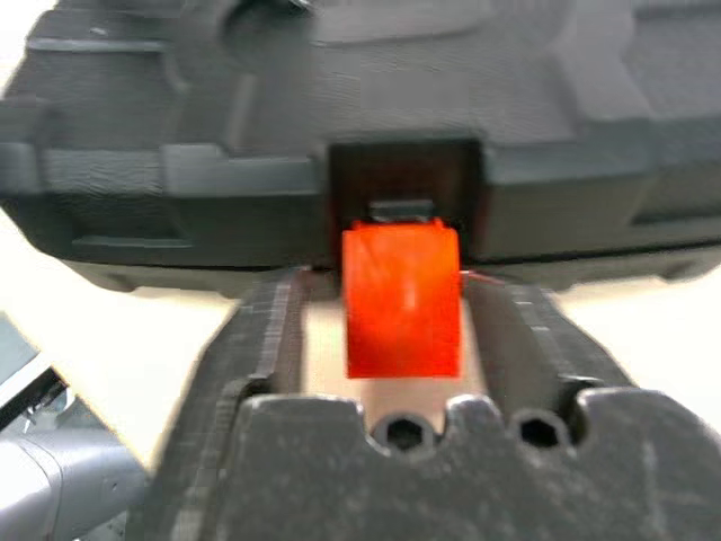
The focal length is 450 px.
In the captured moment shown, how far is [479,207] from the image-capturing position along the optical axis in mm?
102

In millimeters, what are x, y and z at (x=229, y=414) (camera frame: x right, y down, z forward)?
(-18, 21, 64)

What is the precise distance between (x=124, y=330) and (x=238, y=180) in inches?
2.80

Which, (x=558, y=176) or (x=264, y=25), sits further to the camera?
(x=264, y=25)

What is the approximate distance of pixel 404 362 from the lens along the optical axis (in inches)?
4.21

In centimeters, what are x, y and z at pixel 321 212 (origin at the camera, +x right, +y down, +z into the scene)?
(-0.8, -1.3, 10.5)

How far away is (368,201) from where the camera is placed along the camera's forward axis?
0.113m

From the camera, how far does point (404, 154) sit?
0.104 meters

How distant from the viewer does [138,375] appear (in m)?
0.132

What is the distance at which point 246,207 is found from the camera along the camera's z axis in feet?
0.344

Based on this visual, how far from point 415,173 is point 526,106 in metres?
0.030

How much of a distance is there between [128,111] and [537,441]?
121 millimetres

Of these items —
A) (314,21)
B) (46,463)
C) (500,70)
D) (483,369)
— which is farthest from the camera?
(46,463)

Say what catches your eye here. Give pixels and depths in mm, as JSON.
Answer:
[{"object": "orange latch", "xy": [403, 295], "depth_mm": 105}]

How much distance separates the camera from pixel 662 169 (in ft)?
0.326

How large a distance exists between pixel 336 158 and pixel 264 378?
58 millimetres

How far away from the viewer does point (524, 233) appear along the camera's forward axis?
0.109m

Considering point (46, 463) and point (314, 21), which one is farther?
point (46, 463)
